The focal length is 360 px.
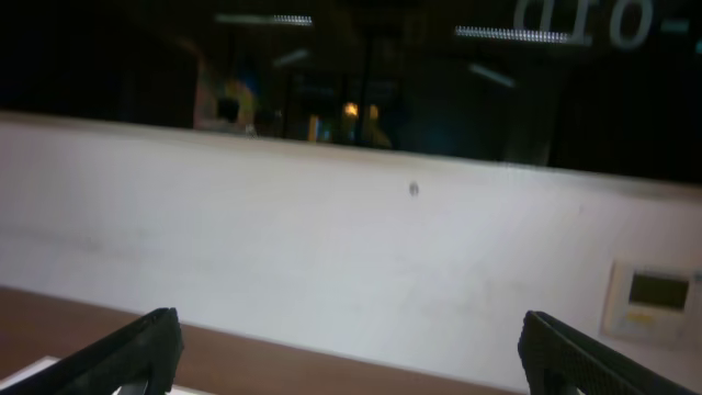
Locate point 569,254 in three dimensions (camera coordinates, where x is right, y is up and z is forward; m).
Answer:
(0.379, -0.099, 0.604)

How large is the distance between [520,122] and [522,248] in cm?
22.5

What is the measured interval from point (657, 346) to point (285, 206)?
2.234 ft

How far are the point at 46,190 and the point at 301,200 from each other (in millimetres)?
571

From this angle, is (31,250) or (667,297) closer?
(667,297)

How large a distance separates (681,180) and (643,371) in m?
0.752

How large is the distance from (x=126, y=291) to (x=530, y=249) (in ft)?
2.612

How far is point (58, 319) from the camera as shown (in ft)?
2.190

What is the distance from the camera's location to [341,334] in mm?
669

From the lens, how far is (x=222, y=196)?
27.63 inches

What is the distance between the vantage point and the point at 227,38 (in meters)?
0.716

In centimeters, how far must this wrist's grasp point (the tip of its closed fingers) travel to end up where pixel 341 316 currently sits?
60.6

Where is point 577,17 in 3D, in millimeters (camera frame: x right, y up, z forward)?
(403, 315, 619)

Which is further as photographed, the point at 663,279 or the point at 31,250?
the point at 31,250

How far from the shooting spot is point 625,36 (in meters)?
0.609

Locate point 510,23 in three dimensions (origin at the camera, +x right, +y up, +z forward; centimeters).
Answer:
(29.3, 31.0, 63.5)

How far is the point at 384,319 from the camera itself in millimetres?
658

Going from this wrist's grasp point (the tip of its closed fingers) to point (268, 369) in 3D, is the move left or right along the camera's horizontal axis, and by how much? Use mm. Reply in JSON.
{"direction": "left", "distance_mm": 135}

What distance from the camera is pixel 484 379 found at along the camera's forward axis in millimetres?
633

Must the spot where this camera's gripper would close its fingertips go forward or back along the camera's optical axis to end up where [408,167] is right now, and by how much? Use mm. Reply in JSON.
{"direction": "forward", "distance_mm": 547}

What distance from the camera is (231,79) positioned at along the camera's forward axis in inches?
28.22

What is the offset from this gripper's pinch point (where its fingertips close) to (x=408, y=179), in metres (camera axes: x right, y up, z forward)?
(0.110, 0.065, 0.548)

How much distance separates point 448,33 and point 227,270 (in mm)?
617

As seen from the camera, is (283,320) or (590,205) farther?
(283,320)

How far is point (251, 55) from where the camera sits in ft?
2.328
